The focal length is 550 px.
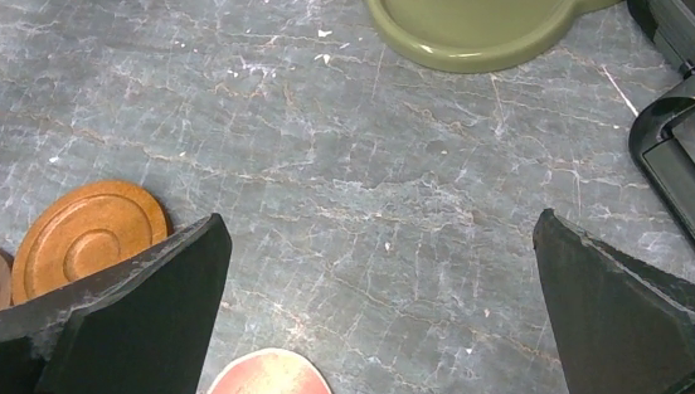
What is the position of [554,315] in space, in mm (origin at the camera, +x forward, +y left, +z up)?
(132, -51, -29)

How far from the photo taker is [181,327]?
119 millimetres

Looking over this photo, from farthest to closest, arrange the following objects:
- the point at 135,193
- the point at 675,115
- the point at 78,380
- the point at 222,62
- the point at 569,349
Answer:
the point at 222,62 → the point at 135,193 → the point at 675,115 → the point at 569,349 → the point at 78,380

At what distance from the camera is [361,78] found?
40.0 centimetres

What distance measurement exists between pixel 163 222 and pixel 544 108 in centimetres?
26.8

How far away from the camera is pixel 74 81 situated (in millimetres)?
456

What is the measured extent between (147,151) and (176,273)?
1.056 ft

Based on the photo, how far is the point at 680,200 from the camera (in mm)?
300

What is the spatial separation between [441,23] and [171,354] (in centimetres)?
34.4

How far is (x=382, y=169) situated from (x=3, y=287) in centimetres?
26.7

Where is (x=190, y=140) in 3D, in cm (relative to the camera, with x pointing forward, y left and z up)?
(40.9, 11.5, 4.2)

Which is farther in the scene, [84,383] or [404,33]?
[404,33]

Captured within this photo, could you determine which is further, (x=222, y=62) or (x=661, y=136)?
(x=222, y=62)

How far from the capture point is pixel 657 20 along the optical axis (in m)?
0.339

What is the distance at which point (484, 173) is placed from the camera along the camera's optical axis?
1.153ft

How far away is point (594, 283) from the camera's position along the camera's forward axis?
10.6cm

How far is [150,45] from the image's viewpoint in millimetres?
455

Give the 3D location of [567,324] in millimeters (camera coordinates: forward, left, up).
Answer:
(123, -50, -29)

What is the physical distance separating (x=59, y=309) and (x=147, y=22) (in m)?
0.433

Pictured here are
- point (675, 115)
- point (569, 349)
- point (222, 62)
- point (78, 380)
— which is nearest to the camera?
point (78, 380)

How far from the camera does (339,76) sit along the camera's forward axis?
405 millimetres

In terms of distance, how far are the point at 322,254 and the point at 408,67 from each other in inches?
5.98
